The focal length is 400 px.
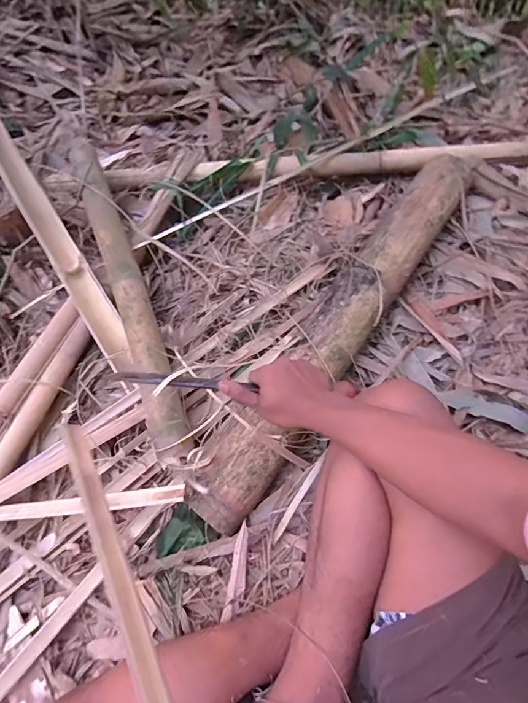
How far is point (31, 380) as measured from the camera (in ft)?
2.637

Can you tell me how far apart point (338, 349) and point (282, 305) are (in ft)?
0.635

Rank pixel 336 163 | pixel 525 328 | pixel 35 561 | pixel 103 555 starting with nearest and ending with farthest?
pixel 103 555 → pixel 35 561 → pixel 525 328 → pixel 336 163

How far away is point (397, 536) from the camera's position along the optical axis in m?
0.436

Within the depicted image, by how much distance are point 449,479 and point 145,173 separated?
0.970 m

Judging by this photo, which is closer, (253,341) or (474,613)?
(474,613)

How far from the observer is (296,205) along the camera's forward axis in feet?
3.237

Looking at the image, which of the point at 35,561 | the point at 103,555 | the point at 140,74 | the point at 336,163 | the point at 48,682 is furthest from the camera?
the point at 140,74

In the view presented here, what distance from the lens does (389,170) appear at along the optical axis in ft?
3.174

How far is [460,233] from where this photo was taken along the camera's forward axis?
0.850 metres

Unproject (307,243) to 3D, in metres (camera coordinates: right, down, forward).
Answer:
(0.101, -0.250, 0.922)

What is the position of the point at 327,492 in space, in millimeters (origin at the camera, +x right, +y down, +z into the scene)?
(79, 174, 494)

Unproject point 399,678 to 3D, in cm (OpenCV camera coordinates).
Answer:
(13.7, 33.1, 40.3)

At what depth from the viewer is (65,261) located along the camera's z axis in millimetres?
832

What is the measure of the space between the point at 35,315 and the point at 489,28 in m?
1.772

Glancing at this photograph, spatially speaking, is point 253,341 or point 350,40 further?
point 350,40

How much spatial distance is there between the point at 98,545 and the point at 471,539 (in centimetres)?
36.6

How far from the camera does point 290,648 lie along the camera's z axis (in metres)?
0.481

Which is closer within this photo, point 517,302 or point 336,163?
point 517,302

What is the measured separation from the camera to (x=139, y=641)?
0.341 metres

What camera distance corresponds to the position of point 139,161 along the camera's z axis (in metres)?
1.086

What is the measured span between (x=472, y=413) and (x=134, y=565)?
0.598 meters

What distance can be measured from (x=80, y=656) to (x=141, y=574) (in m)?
0.134
